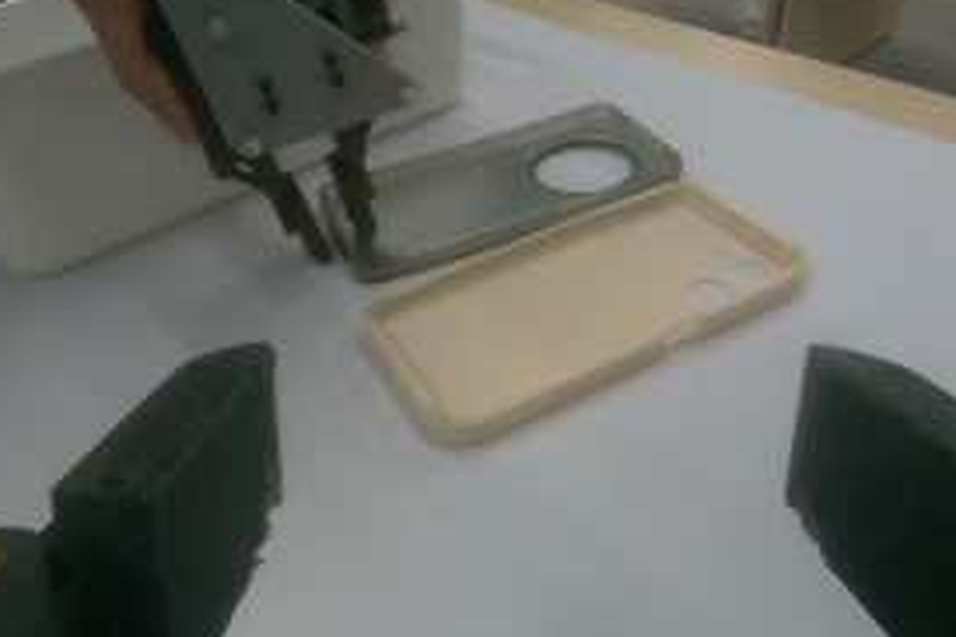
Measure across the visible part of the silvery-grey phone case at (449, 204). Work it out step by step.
Physical span ≈ 17.8 cm
Edges: (329, 241), (661, 140)
Span in the image = √((661 - 329)² + (241 - 140)²) = 347 px
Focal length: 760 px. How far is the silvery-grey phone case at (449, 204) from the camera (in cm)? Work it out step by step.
Distance from the camera = focal length · physical span / span in the image = 760 · 17.8 / 347 = 39.0 cm
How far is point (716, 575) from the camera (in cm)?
21.6
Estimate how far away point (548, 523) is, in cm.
23.4
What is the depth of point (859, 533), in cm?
8.6
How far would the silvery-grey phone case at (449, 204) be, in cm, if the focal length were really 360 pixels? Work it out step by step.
Distance from the camera = focal length · physical span / span in the image = 360 · 17.8 / 347 = 18.5 cm
